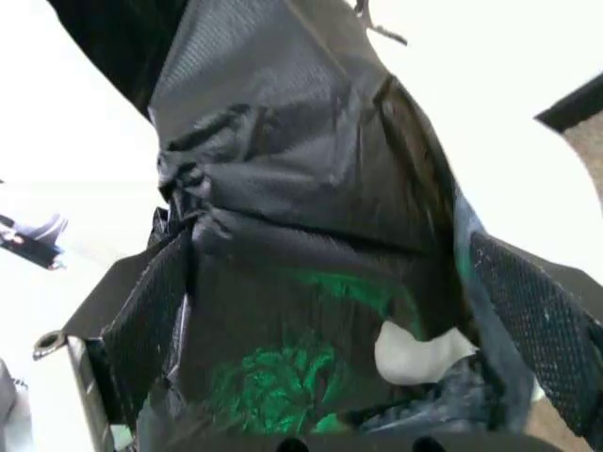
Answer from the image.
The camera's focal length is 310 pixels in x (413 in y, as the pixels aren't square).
From where the picture was taken, the spot at [435, 43] is about 17.0 in away.
From where the picture was taken, the spot at [434, 40] is about 16.9 in away.
From where the picture was taken, the spot at [450, 41] is about 16.8 in away.
From where the picture was taken, the spot at [127, 240] is about 28.6 in away.
